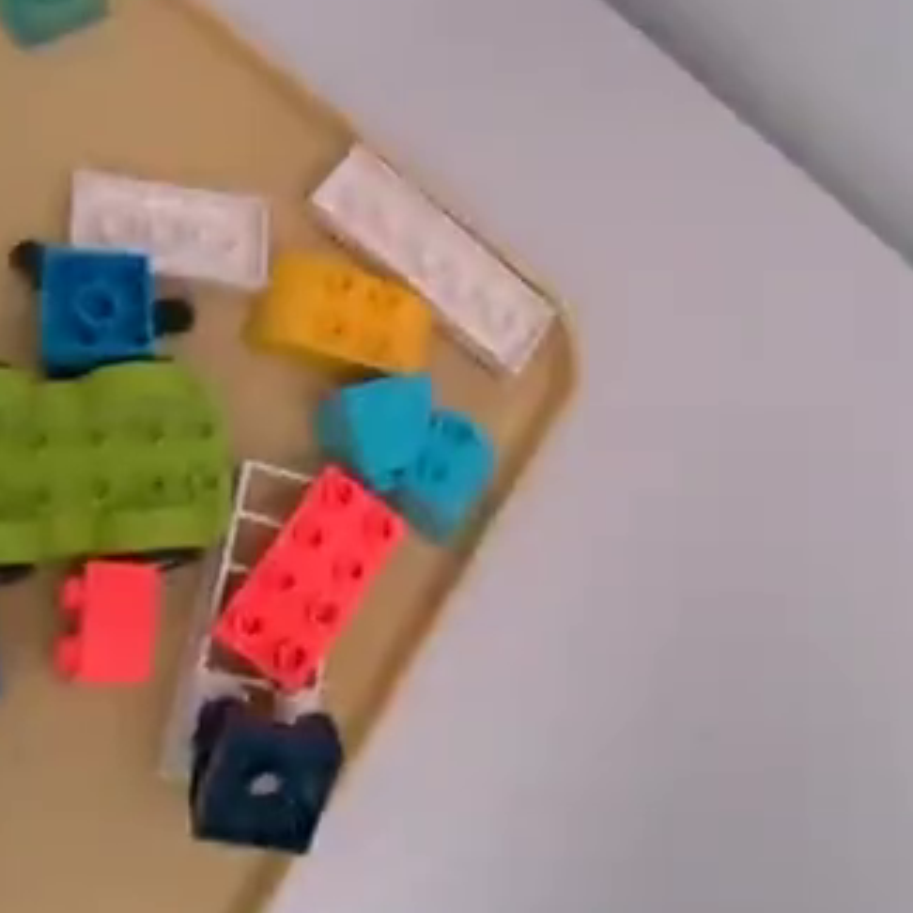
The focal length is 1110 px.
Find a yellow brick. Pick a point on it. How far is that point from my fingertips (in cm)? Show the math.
Where the fingertips would meet: pixel (432, 770), depth: about 9.5 cm
Yellow brick: pixel (325, 305), depth: about 36.8 cm
Ahead = object depth - fingertip depth = 36.8 - 9.5 = 27.3 cm
Right of the fingertips: about -3.4 cm
Down from the fingertips: about -5.6 cm
Distance = sqrt(ahead^2 + right^2 + down^2) = sqrt(27.3^2 + (-3.4)^2 + (-5.6)^2) = 28.1 cm
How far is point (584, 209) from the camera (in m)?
0.451
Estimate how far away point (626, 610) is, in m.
0.404
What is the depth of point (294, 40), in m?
0.420
